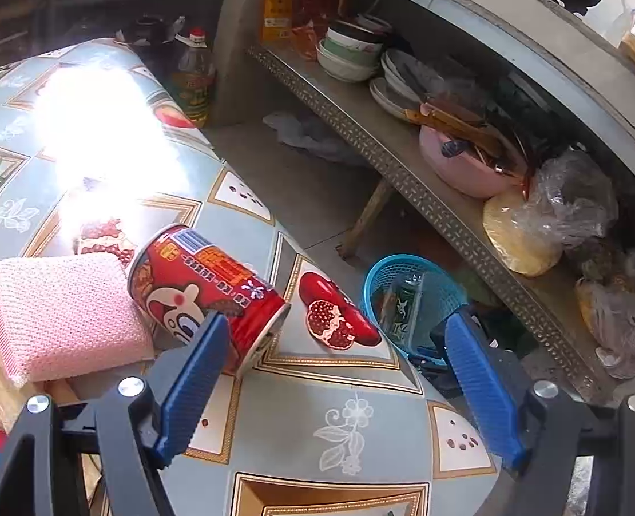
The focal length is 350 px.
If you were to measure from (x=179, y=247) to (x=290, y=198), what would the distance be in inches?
33.81

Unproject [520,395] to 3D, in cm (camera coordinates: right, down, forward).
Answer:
(5.1, 3.6, 7.4)

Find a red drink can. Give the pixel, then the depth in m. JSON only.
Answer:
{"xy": [208, 291], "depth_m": 0.191}

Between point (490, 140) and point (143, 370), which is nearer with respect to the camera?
point (143, 370)

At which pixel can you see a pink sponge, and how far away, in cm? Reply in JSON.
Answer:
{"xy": [65, 314], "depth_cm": 16.8}

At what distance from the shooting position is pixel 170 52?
0.90 metres

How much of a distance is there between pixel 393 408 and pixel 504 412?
0.18 meters

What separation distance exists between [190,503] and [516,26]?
1.934 ft

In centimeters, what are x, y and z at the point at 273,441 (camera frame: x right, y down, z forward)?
(-3.0, 12.2, 20.9)

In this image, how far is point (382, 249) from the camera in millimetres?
1032

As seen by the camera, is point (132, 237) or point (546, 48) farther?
point (546, 48)

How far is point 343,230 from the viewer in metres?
1.03

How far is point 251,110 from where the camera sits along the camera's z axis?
116.2cm

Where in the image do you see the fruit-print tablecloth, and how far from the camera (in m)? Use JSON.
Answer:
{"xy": [334, 423], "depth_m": 0.226}

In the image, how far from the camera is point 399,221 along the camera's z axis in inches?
44.53

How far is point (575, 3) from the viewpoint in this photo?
40.4cm

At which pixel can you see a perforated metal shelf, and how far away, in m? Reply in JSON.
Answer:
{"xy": [391, 148], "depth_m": 0.697}

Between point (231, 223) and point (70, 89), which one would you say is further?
point (70, 89)

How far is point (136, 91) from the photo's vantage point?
1.233 ft

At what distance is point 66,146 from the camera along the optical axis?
29.2 centimetres

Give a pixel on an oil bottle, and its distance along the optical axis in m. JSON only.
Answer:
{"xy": [194, 79], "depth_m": 0.922}

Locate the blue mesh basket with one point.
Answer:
(411, 297)

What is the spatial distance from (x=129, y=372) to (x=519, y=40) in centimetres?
55.2
